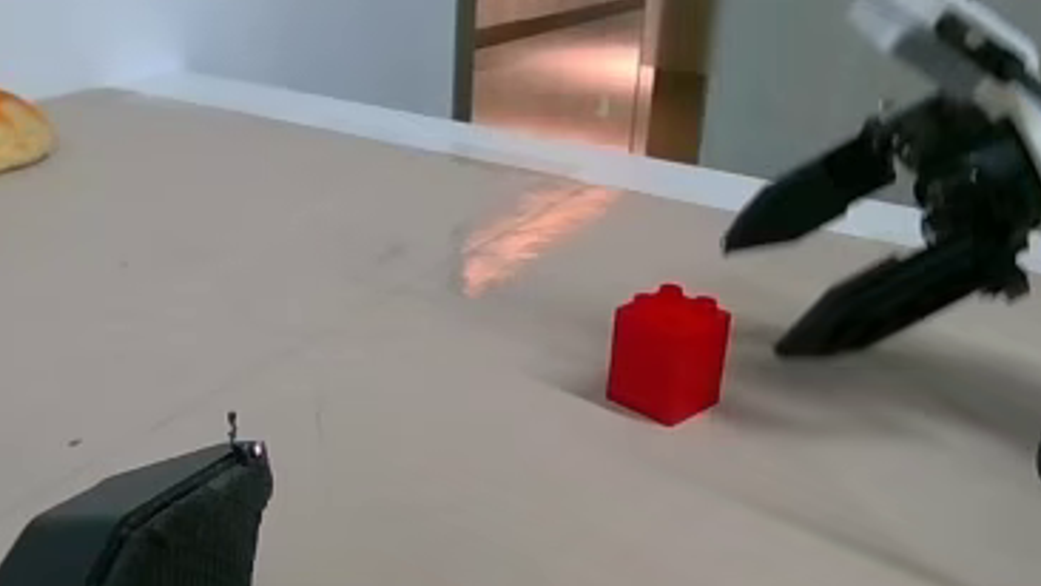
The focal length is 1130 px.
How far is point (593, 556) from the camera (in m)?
0.328
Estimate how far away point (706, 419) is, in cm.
41.2
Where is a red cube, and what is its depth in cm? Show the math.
Position in the image: (669, 354)
Opposite edges: (657, 421), (677, 286)
Apparent span = sqrt((677 - 657)^2 + (421 - 286)^2) = 136 px
True span: about 4.9 cm
Depth = focal length * true span / apparent span = 1130 * 4.9 / 136 = 40.7 cm
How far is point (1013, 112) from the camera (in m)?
0.370
